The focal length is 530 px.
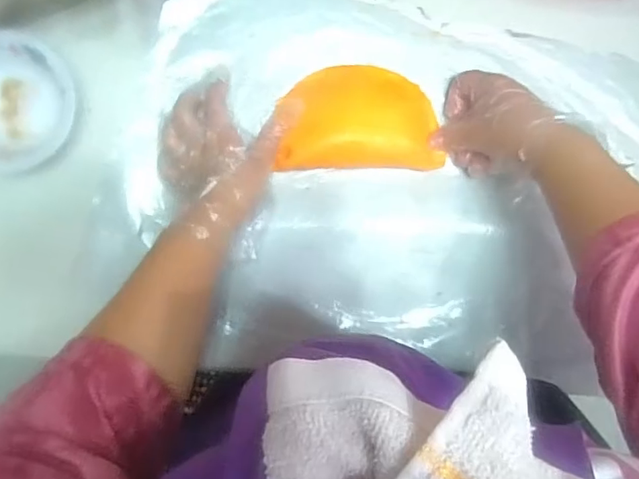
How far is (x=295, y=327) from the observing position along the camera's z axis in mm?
498

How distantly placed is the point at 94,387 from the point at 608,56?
20.25 inches

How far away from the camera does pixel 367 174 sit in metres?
0.489

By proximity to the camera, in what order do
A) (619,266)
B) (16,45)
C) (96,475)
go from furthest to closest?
(16,45)
(619,266)
(96,475)

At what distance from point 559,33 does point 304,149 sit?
27.2 cm

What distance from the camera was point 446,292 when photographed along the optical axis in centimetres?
49.9

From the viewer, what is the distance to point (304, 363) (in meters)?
0.196

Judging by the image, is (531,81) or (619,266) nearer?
(619,266)

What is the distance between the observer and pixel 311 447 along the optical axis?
7.05 inches

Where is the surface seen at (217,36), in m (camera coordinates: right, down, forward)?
(-0.095, -0.188, 0.475)

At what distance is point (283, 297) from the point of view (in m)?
0.497

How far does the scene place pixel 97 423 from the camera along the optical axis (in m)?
0.304

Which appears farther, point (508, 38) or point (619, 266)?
point (508, 38)

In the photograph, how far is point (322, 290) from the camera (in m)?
0.497

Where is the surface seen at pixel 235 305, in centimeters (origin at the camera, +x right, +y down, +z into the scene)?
(-7.7, 6.0, 48.7)

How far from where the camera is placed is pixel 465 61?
1.611 feet

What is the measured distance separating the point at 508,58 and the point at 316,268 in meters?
0.270

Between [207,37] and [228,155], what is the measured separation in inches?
4.97

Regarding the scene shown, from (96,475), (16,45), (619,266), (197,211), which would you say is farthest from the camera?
(16,45)

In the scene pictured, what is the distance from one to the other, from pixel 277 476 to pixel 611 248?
10.41 inches

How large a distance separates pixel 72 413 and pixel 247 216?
0.196m

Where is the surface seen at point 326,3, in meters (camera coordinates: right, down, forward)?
(0.006, -0.222, 0.481)
